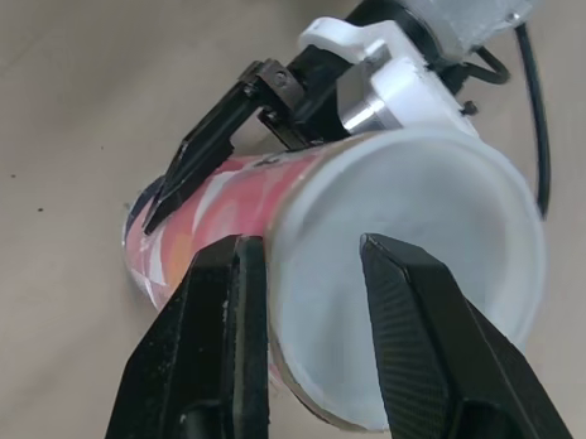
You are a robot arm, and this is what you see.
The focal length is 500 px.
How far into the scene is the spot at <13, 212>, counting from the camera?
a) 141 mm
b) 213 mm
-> b) 213 mm
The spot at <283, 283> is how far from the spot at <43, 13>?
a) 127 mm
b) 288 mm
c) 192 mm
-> c) 192 mm
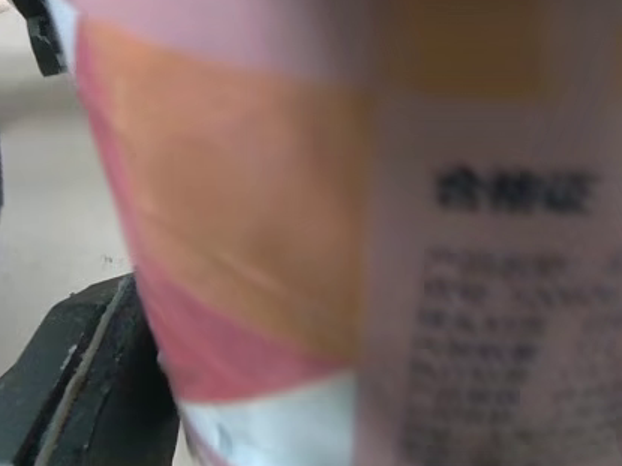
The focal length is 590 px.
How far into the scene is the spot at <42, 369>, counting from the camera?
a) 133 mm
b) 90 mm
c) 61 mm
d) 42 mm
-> c) 61 mm
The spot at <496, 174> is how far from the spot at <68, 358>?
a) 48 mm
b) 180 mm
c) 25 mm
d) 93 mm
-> a) 48 mm
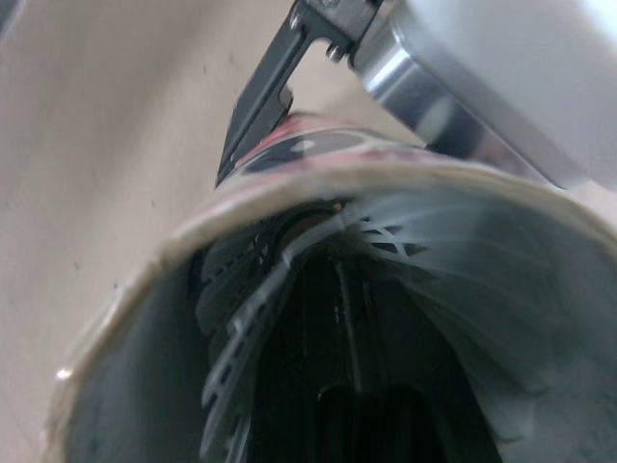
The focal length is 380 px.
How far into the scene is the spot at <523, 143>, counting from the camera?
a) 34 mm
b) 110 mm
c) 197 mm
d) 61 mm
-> d) 61 mm
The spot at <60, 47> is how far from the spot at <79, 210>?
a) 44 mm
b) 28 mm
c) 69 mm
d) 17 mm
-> c) 69 mm
